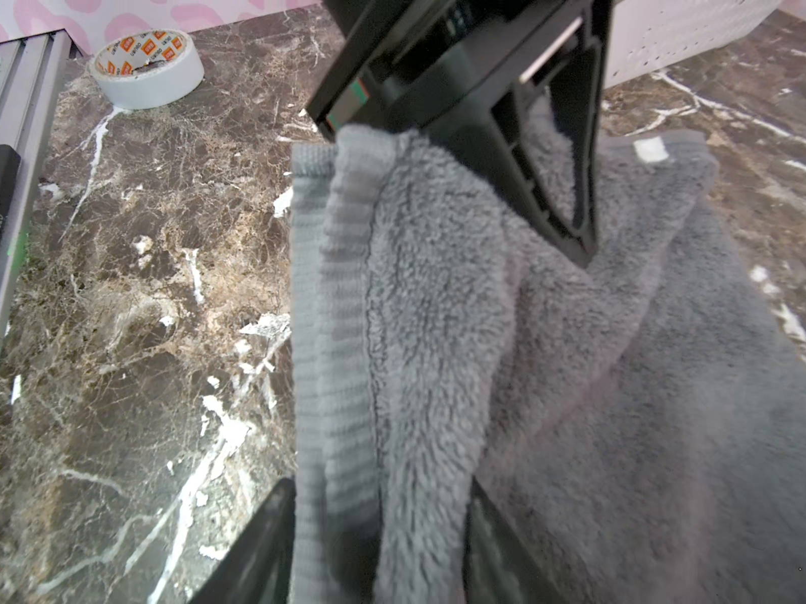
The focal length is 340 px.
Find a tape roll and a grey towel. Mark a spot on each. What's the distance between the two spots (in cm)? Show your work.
Tape roll: at (155, 70), depth ~ 29.2 cm
Grey towel: at (625, 401), depth ~ 13.7 cm
Offset in the image plane ~ 36.7 cm
Depth offset = 29.2 - 13.7 = 15.5 cm
Distance = sqrt(offset in the image plane**2 + depth offset**2) = sqrt(36.7**2 + 15.5**2) = 39.8 cm
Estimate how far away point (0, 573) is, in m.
0.141
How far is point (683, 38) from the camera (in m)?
0.281
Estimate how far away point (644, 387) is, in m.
0.138
